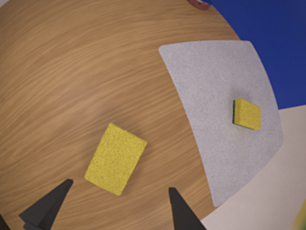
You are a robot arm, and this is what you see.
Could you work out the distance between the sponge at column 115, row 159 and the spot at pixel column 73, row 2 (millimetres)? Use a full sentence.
The distance separating the sponge at column 115, row 159 and the spot at pixel column 73, row 2 is roughly 441 mm.
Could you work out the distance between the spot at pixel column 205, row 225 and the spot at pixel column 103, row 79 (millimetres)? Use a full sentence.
The distance separating the spot at pixel column 205, row 225 and the spot at pixel column 103, row 79 is roughly 1502 mm.
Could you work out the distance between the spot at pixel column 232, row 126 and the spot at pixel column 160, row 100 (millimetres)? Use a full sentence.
The distance separating the spot at pixel column 232, row 126 and the spot at pixel column 160, row 100 is roughly 180 mm.
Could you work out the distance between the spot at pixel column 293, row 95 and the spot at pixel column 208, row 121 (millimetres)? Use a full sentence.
The distance separating the spot at pixel column 293, row 95 and the spot at pixel column 208, row 121 is roughly 643 mm.
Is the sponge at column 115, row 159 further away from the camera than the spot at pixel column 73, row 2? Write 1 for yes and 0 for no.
0
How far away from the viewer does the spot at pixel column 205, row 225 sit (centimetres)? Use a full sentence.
The distance from the camera to the spot at pixel column 205, row 225 is 95.5 cm.
